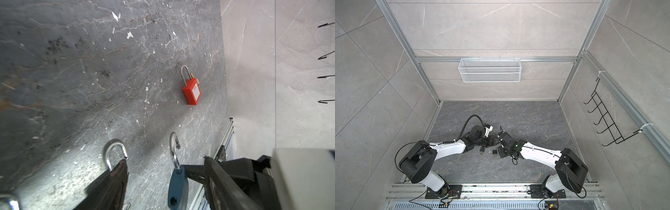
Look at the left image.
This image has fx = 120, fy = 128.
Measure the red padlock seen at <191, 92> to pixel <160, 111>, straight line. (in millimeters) 88 millimeters
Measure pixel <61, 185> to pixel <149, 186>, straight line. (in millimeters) 117 millimeters
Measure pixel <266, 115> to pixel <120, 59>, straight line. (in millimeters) 666 millimeters
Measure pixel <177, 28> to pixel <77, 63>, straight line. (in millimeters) 203 millimeters
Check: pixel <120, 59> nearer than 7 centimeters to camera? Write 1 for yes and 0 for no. 0
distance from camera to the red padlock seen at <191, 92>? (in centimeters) 25 centimeters
